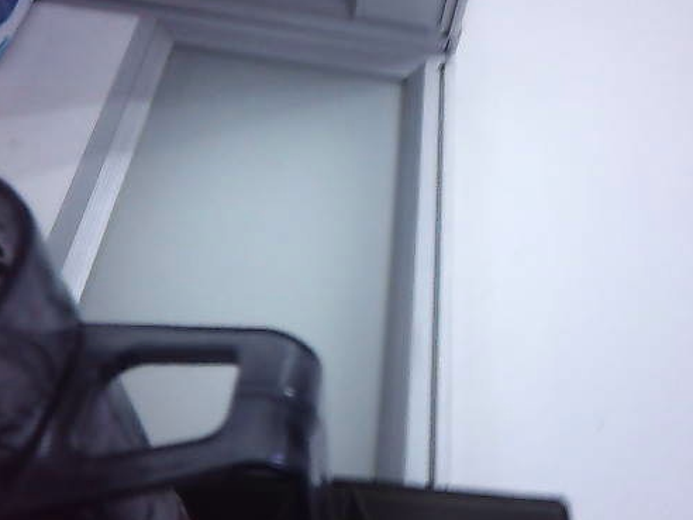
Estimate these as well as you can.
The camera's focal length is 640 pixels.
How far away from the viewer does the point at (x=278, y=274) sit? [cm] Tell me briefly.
I'd say 54.5 cm.
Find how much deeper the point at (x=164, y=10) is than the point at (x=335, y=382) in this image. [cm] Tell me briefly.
By about 14.9 cm.
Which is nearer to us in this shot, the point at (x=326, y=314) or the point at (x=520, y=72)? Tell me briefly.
The point at (x=326, y=314) is nearer.
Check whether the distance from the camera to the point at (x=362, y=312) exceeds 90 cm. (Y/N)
N.
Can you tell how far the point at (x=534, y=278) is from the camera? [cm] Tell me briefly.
56.8 cm.
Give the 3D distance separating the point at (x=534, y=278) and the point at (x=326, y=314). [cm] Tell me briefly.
It's about 19.2 cm.
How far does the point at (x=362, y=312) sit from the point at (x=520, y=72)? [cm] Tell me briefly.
About 34.4 cm, straight-line.
